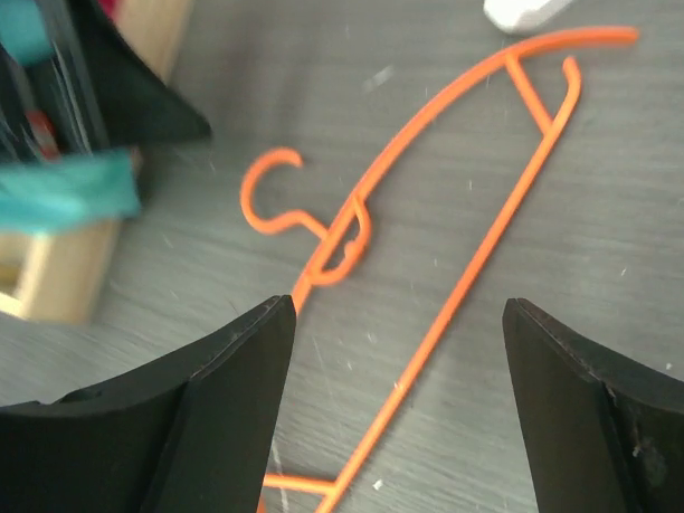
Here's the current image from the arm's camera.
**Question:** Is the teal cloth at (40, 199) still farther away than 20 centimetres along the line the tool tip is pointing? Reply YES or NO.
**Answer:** NO

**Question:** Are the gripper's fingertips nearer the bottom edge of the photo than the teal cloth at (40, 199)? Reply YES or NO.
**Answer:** YES.

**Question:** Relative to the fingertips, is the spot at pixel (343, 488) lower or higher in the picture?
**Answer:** In the picture, the spot at pixel (343, 488) appears lower than the fingertips.

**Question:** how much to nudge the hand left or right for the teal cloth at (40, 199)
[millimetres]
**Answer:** For the teal cloth at (40, 199): 259 millimetres to the left.

